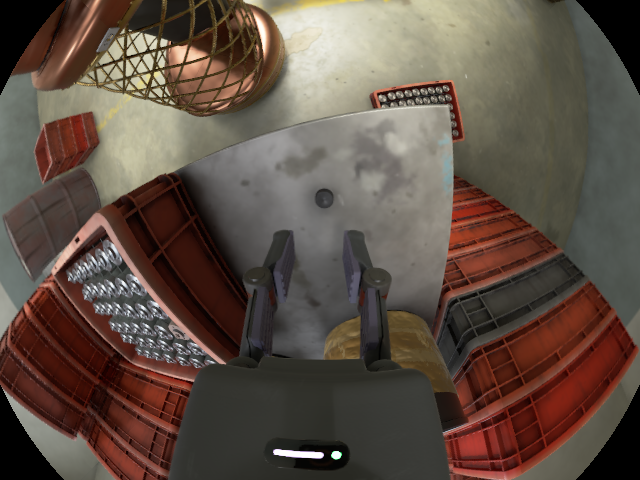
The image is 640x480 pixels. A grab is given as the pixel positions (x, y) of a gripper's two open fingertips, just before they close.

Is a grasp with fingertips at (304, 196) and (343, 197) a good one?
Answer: Yes

